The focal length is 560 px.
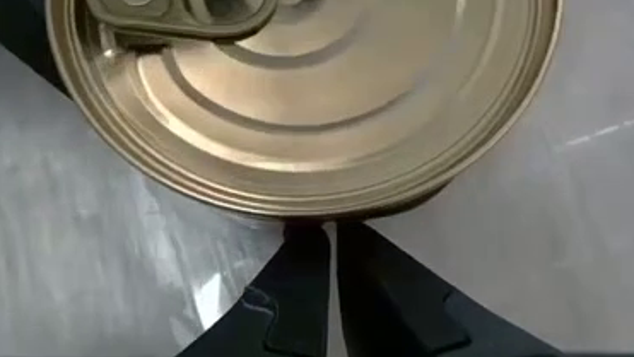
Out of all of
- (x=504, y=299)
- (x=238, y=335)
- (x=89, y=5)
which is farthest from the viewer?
(x=504, y=299)

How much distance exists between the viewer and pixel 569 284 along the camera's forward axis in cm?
12.8

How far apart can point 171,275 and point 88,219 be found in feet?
0.081

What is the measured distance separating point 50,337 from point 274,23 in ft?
0.283

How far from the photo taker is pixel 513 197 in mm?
133

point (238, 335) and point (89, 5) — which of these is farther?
point (89, 5)

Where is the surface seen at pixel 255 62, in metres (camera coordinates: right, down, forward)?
(-0.012, -0.022, 0.103)

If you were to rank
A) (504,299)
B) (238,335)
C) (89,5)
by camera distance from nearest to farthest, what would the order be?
1. (238,335)
2. (89,5)
3. (504,299)

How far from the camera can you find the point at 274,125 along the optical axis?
102 millimetres

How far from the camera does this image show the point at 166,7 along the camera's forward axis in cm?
9.9

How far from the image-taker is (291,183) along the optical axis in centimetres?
10.0

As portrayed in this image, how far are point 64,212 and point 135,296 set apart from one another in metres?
0.027

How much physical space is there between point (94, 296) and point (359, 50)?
82mm

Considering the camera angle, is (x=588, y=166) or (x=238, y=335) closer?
(x=238, y=335)

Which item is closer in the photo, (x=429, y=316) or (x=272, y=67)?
(x=429, y=316)

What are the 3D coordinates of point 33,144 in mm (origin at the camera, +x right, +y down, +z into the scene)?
(-71, -9, 134)

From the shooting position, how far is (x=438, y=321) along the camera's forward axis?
67 mm

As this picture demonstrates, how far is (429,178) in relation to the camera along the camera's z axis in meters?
0.099

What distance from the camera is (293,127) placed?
10.2 centimetres

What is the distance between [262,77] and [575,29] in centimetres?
9.1

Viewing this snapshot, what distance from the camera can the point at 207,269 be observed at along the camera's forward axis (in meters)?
0.129

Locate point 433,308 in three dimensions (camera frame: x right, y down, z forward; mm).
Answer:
(14, 16, 70)

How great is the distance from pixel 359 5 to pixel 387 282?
0.178ft
